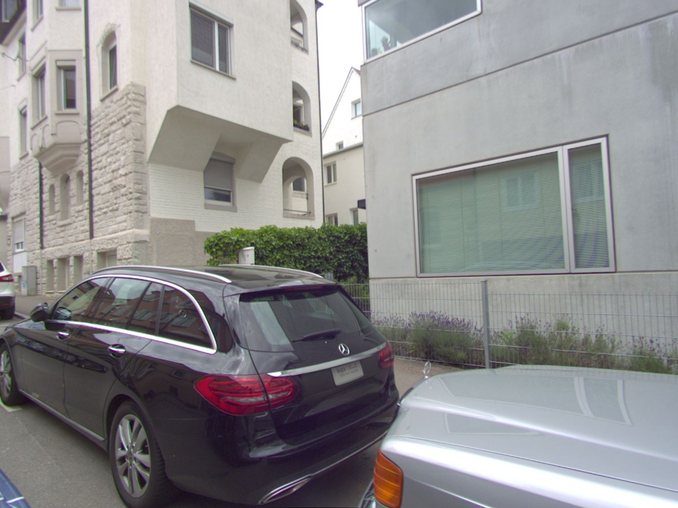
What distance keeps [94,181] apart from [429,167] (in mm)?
10493

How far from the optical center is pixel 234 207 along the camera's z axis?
1340cm

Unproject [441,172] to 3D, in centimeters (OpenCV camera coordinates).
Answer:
(162, -125, 682)

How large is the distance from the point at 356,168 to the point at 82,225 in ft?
49.9

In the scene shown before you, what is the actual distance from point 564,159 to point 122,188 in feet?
34.2

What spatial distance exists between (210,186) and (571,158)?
32.8 ft

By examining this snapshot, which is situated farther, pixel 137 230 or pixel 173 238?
pixel 173 238

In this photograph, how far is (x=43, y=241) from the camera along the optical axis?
15.3m

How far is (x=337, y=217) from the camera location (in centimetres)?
2540

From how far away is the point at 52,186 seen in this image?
15.0 metres

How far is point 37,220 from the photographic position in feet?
51.6

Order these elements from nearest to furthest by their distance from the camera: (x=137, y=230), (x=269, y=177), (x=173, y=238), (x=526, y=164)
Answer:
(x=526, y=164), (x=137, y=230), (x=173, y=238), (x=269, y=177)

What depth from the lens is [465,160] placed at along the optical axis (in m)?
6.57

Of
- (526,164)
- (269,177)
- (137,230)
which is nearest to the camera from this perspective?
(526,164)

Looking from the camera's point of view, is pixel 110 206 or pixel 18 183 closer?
pixel 110 206

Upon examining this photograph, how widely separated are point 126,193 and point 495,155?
923 centimetres

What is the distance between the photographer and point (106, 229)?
11.8 m

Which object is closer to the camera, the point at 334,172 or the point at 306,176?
the point at 306,176

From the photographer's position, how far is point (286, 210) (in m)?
15.5

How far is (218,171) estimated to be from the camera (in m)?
13.1

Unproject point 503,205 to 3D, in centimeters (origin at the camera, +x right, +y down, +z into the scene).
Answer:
(708, -206, 1868)

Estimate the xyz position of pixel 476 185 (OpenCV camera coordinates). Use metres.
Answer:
(6.16, -2.98, 19.32)

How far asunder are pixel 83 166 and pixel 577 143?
13366 millimetres
